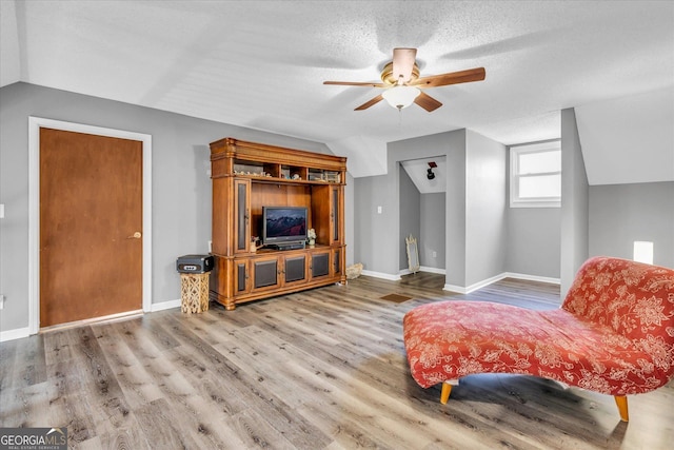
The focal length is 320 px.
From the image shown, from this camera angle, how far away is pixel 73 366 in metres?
2.60

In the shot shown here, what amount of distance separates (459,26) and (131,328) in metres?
4.10

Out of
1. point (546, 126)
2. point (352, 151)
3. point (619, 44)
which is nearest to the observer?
point (619, 44)

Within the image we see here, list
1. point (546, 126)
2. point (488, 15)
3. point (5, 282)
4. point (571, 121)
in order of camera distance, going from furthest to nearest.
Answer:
point (546, 126)
point (571, 121)
point (5, 282)
point (488, 15)

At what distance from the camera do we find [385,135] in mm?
5375

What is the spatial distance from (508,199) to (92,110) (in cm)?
648

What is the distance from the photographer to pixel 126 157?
3848 mm

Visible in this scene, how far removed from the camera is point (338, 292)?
497 centimetres

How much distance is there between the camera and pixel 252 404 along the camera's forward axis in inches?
82.8

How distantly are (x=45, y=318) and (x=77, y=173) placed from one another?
1.56m

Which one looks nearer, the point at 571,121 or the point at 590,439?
the point at 590,439

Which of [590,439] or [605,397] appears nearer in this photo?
[590,439]

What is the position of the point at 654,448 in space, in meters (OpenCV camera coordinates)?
(1.67, 1.17, 1.70)

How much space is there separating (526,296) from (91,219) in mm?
5741

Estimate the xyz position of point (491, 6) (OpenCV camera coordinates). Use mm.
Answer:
(951, -1344, 1996)

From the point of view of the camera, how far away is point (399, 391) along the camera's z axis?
7.40ft

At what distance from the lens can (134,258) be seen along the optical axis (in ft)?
12.9

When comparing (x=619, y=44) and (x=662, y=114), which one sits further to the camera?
(x=662, y=114)

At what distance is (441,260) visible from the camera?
6.50 meters

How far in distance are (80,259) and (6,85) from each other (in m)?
1.81

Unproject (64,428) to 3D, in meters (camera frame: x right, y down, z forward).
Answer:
(-1.56, 1.17, 1.86)

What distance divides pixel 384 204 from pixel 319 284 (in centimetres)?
194

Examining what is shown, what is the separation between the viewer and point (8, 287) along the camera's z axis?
122 inches
